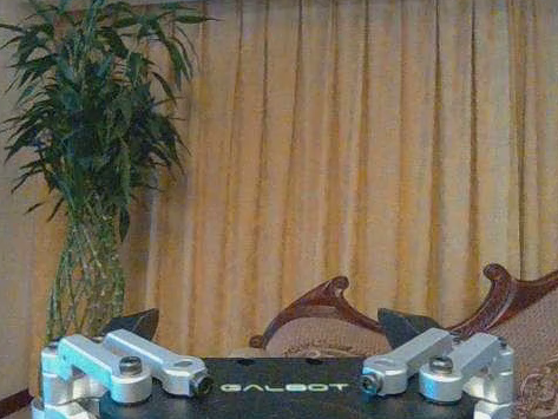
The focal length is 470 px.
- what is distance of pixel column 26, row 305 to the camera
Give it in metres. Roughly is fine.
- Maybe 2.6 metres.
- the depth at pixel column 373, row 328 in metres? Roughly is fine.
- About 1.8 metres from the camera.
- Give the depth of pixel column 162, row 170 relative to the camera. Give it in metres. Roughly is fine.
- I'd estimate 2.5 metres.
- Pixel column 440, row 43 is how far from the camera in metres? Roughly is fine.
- 2.3 metres, roughly.
